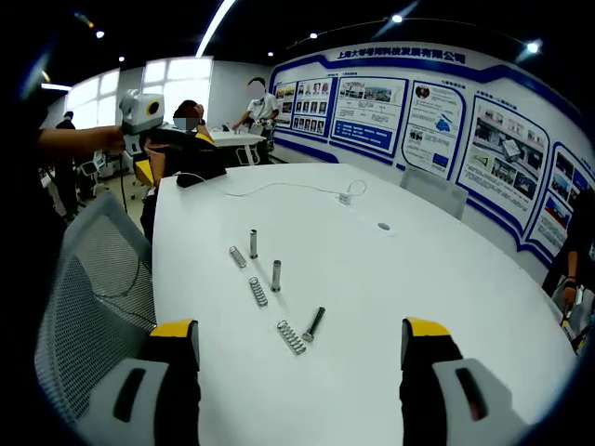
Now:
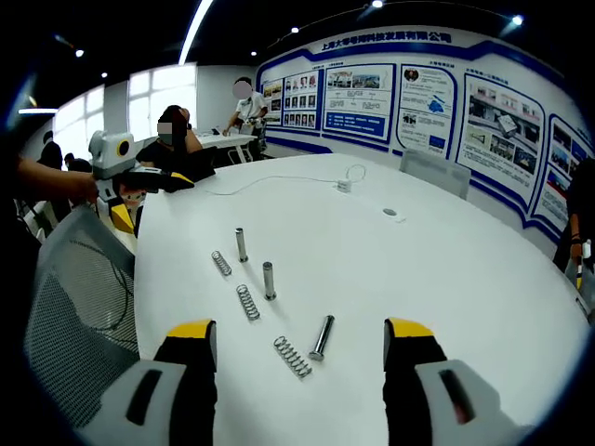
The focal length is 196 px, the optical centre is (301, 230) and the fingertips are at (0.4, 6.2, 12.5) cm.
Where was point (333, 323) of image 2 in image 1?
[324, 313]
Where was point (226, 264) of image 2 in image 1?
[242, 258]
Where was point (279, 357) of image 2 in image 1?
[280, 337]
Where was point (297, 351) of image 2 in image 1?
[295, 333]
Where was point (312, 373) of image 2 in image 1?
[306, 351]
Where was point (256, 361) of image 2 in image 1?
[262, 339]
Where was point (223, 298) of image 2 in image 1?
[237, 287]
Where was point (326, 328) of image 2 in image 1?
[318, 316]
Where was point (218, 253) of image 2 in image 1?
[235, 248]
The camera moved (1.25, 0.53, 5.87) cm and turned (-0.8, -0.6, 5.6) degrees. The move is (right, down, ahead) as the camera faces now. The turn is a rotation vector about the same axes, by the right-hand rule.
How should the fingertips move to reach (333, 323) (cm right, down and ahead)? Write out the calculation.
Match in image 1: (324, 313)
Lens distortion: small
With the camera's turn undone = (324, 313) rotated by (0.8, 0.6, -5.6) degrees = (334, 307)
Shift in y = 307 - 323 = -16 px
Pixels from centre = 307 - 230 = 77 px
Depth = (focal length * move down - pixels from centre * move ahead) / shift = (196 * 0.53 - 77 * 5.87) / (-16) = (103.88 - 451.99) / (-16) = -348.11 / (-16) = 21.8 cm
Right of the camera ≈ 3.9 cm
Down from the camera ≈ 11.3 cm
Offset = (right, down, depth) - fingertips = (3.9, 11.3, 21.8) - (0.4, 6.2, 12.5) = (3.5, 5.1, 9.3) cm
Would the fingertips close on that exact spot? no
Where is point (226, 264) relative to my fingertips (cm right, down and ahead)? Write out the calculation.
Match in image 1: (242, 258)
Lens distortion: too large to triangulate
Depth by eye ≈ 28.8 cm
Right of the camera ≈ -11.7 cm
Down from the camera ≈ 5.4 cm
Offset = (right, down, depth) - fingertips = (-11.7, 5.4, 28.8) - (0.4, 6.2, 12.5) = (-12.1, -0.8, 16.3) cm
Would the fingertips close on that exact spot? no
